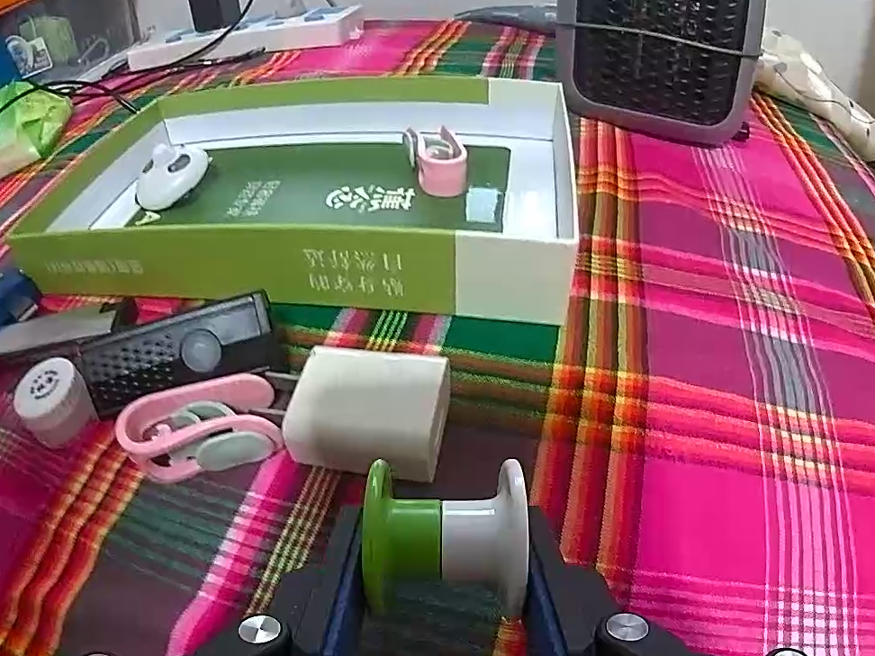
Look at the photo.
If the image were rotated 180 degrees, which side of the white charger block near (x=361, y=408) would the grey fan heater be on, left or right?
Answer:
left
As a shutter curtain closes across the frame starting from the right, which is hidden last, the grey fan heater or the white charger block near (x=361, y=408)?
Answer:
the white charger block
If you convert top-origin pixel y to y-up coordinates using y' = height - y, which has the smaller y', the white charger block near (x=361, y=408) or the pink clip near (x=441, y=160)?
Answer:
the white charger block
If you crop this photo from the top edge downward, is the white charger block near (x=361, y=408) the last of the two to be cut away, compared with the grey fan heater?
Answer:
yes
